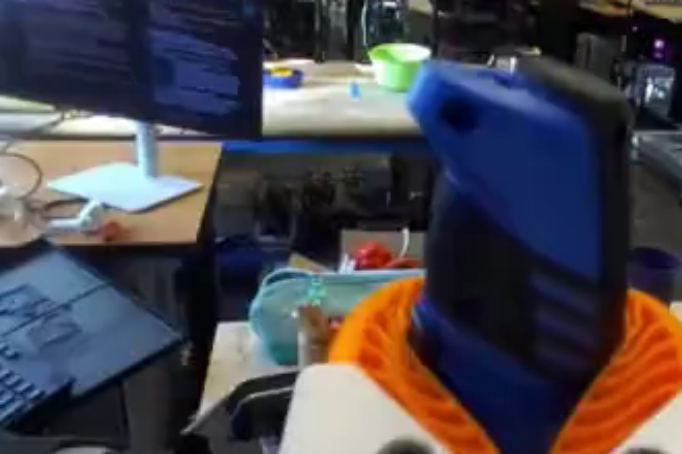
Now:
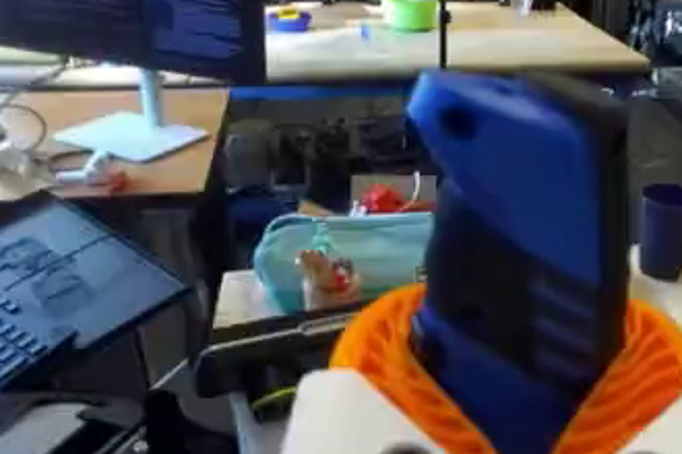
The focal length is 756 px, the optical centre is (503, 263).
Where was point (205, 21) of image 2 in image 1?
[205, 79]
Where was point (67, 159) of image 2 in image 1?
[60, 207]
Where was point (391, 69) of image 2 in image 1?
[381, 126]
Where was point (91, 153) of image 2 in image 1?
[85, 202]
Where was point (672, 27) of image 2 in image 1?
[652, 93]
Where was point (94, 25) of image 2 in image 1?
[95, 79]
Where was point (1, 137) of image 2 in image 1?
out of view
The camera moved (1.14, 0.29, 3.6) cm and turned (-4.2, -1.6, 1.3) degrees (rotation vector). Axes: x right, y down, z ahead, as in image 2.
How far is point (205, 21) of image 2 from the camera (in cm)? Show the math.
Same point in image 1: (205, 79)
Lens distortion: small
Corrected for the turn = (205, 79) rotated by (4.2, 1.6, -1.3) degrees = (219, 28)
Parallax in x = 219 - 205 = 14 px
Pixels from centre = 219 - 503 = -284 px
Depth = (focal length * move right - pixels from centre * move ahead) / parallax = (756 * 1.14 - (-284) * 3.6) / 14 = (861.84 - (-1022.4)) / 14 = 1884.24 / 14 = 134.6 cm
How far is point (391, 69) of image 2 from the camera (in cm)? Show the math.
Same point in image 1: (381, 126)
Lens distortion: small
Corrected for the turn = (381, 126) rotated by (4.2, 1.6, -1.3) degrees = (397, 71)
Parallax in x = 397 - 391 = 6 px, too small to triangulate
Depth ~ 223.2 cm
